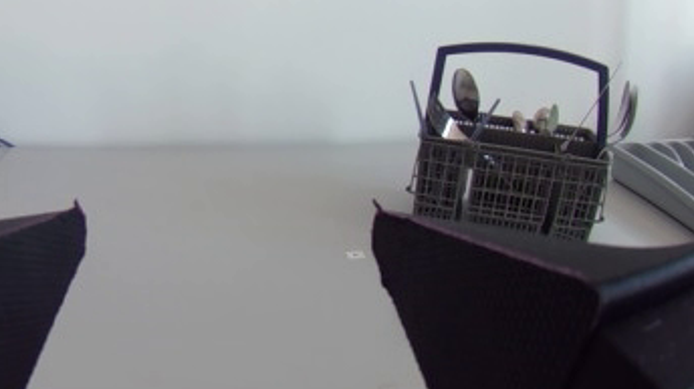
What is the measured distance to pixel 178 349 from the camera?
0.321 metres

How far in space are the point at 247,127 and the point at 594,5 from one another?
0.840 m

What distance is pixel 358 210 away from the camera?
584 mm

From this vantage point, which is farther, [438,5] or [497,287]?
[438,5]

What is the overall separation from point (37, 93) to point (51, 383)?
61.5cm

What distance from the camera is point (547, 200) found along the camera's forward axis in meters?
0.466

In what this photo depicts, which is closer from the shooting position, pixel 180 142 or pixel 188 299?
pixel 188 299

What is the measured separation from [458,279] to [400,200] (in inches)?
21.14

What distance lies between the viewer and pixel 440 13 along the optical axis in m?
0.804

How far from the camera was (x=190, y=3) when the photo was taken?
0.674 metres

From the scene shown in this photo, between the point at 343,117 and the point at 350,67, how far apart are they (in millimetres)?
93

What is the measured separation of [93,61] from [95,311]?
0.514 metres

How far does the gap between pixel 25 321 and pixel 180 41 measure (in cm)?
72.1

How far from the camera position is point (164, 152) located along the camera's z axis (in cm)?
72.5

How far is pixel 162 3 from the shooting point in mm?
660

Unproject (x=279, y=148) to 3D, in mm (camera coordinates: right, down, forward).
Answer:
(-118, -81, 790)

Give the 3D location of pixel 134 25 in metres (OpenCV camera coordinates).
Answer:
(-0.349, -0.279, 0.662)

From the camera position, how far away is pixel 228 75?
742 millimetres

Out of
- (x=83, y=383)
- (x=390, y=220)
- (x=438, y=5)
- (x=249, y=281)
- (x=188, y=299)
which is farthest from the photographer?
(x=438, y=5)

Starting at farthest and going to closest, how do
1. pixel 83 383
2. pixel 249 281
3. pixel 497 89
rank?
pixel 497 89, pixel 249 281, pixel 83 383

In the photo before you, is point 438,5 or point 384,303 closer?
point 384,303

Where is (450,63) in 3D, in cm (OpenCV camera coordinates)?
(20.9, -24.2, 85.1)

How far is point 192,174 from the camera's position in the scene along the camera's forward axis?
25.62 inches
